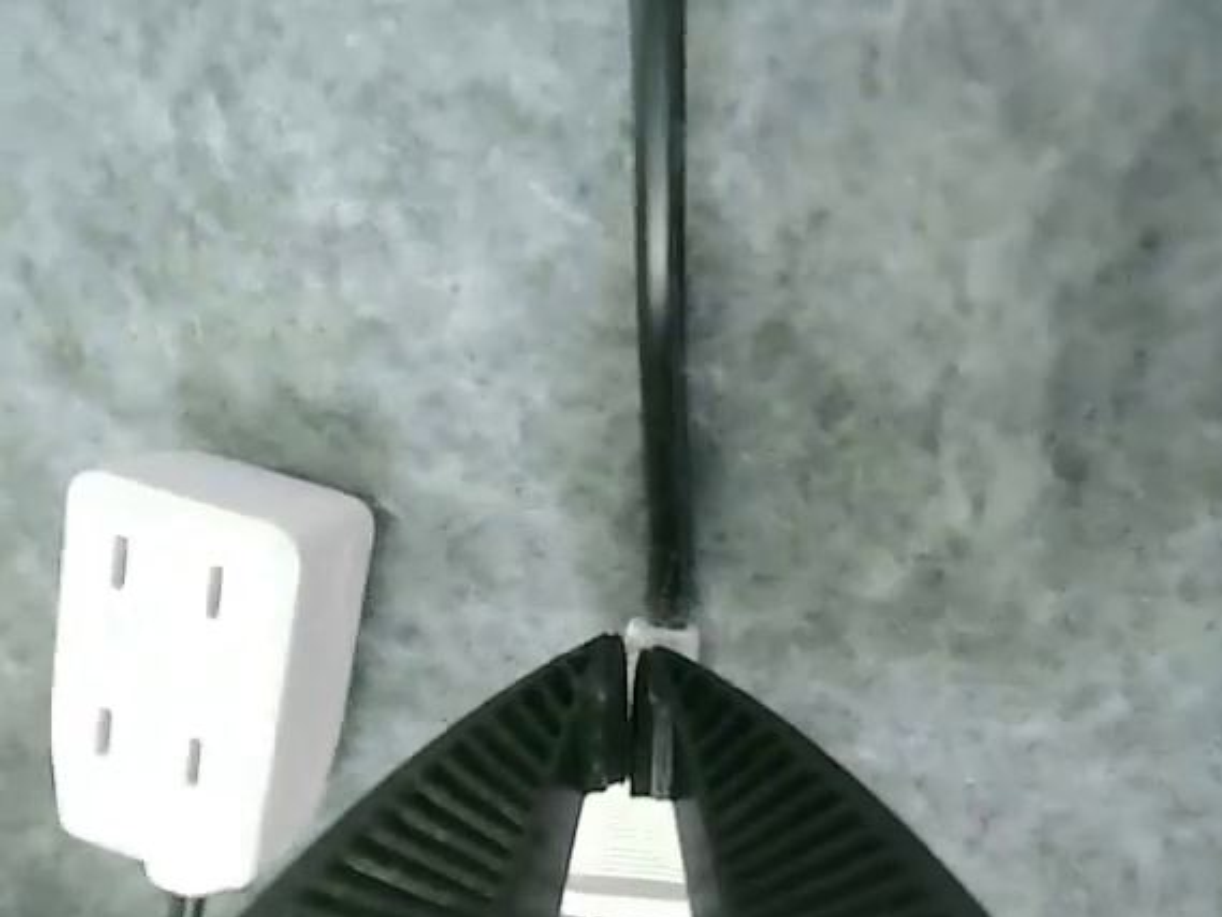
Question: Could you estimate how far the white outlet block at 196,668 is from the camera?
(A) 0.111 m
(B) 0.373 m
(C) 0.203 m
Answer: (A)

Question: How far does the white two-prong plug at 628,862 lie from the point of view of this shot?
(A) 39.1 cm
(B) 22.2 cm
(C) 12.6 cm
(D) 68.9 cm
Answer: (C)

